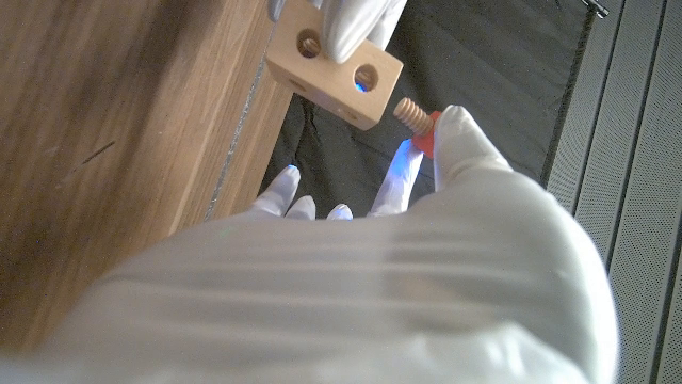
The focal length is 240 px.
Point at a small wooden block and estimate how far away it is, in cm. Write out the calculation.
Pixel: (323, 80)
Opposite edges: (275, 31), (388, 99)
Size in the image = sqrt((388 - 275)**2 + (99 - 31)**2) = 132 px
True size ~ 5.8 cm
Distance from the camera = focal length * true size / size in the image = 240 * 5.8 / 132 = 10.5 cm
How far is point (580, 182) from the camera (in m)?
1.313
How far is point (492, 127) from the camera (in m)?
0.720
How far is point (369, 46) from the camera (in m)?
0.110
